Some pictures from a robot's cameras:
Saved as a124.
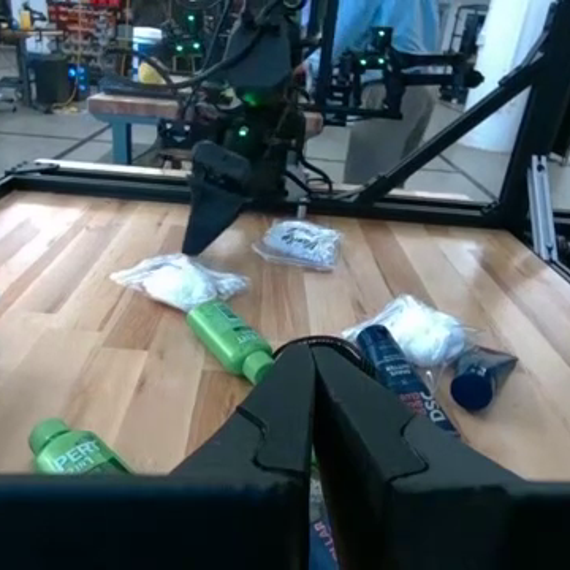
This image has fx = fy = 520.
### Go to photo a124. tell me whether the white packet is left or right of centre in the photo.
Left

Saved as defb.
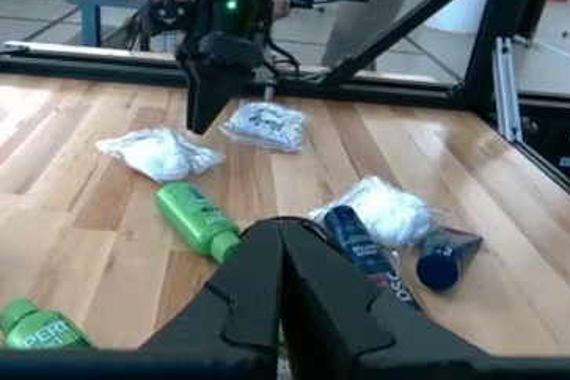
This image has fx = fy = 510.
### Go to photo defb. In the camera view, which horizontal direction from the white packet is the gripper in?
Right

